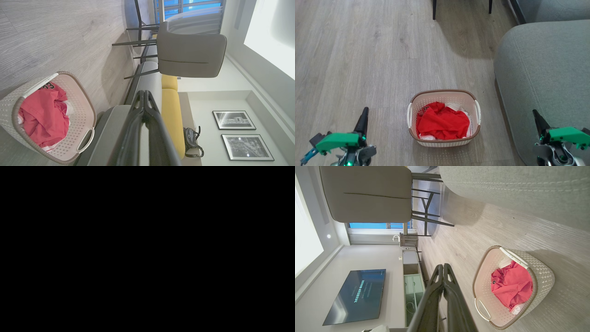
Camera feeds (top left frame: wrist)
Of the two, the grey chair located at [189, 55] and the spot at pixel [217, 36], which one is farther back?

The grey chair located at [189, 55] is farther.

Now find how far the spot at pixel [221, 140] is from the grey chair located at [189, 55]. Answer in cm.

Roughly 195.8 cm.

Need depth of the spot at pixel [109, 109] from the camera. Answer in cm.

Its depth is about 76.8 cm.

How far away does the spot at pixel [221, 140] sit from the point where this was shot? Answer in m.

Roughly 1.976 m.

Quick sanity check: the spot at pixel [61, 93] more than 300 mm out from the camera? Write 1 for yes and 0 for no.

1

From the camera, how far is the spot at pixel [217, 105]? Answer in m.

Its depth is about 2.542 m.

